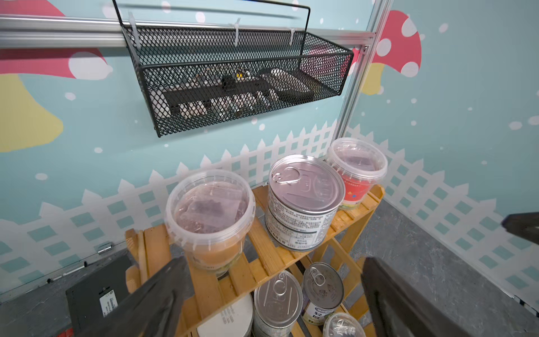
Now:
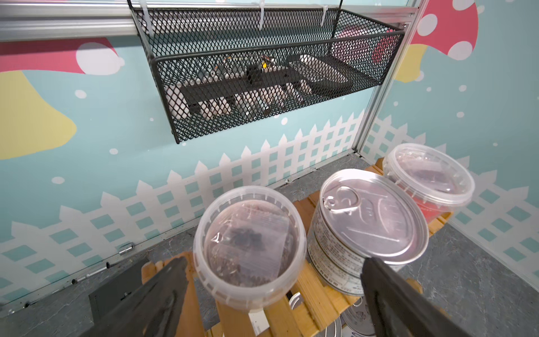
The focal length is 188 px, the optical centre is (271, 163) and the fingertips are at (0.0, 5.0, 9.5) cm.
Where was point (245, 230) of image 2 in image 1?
[207, 201]
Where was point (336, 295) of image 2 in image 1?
[285, 253]
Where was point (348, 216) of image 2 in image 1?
[290, 186]
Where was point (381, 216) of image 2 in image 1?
[315, 186]
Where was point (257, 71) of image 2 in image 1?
[231, 80]
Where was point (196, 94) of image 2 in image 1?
[177, 97]
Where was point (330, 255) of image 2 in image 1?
[276, 216]
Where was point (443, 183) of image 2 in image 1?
[367, 165]
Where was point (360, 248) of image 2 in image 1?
[294, 205]
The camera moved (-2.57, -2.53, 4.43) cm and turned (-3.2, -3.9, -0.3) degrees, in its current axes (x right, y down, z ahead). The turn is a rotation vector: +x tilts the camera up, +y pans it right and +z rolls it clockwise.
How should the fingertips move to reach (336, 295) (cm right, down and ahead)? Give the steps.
Same point in image 1: (285, 253)
Lens distortion: small
Without the rotation = (285, 253) rotated by (3.2, 3.9, 0.3) degrees = (297, 241)
Disparity in y = 241 - 295 = -54 px
Pixels from centre = 241 - 163 = 78 px
Depth = (focal length · move down - pixels from centre · move ahead) / disparity = (188 · (-2.53) - 78 · 4.43) / (-54) = (-475.64 - 345.54) / (-54) = -821.18 / (-54) = 15.2 cm
Right of the camera ≈ 5.2 cm
Down from the camera ≈ 10.0 cm
From the fingertips = (right, down, depth) - fingertips = (5.2, 10.0, 15.2) - (0.0, 5.0, 9.5) = (5.2, 5.0, 5.7) cm
Would the fingertips close on that exact spot? no
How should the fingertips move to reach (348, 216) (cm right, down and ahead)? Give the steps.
Same point in image 1: (290, 186)
Lens distortion: small
Without the rotation = (290, 186) rotated by (3.2, 3.9, 0.3) degrees = (303, 176)
Disparity in x = 303 - 348 = -45 px
Pixels from centre = 303 - 271 = 32 px
Depth = (focal length · move right - pixels from centre · move ahead) / disparity = (188 · (-2.57) - 32 · 4.43) / (-45) = (-483.16 - 141.76) / (-45) = -624.92 / (-45) = 13.9 cm
Right of the camera ≈ 5.7 cm
Down from the camera ≈ 3.6 cm
From the fingertips = (right, down, depth) - fingertips = (5.7, 3.6, 13.9) - (0.0, 5.0, 9.5) = (5.7, -1.4, 4.4) cm
Would the fingertips close on that exact spot? no
